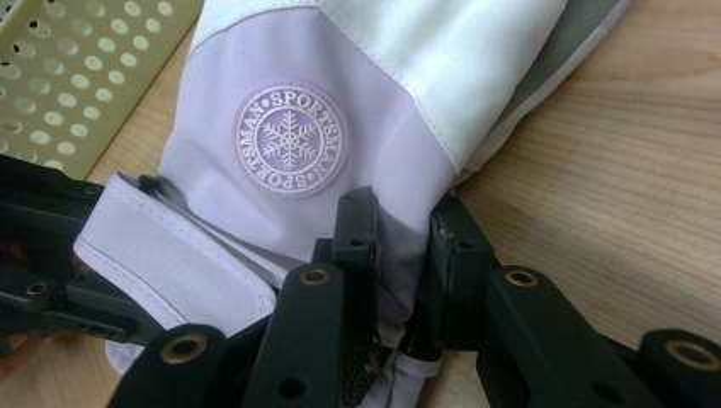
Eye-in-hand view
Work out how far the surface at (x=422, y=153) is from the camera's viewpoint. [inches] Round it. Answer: 3 in or so.
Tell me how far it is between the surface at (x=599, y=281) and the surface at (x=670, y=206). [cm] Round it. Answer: They're about 3 cm apart.
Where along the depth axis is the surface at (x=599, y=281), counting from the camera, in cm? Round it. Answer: 11 cm, roughly.
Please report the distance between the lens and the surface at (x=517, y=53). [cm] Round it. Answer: 8 cm.
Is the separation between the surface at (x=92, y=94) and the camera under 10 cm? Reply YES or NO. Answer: NO.
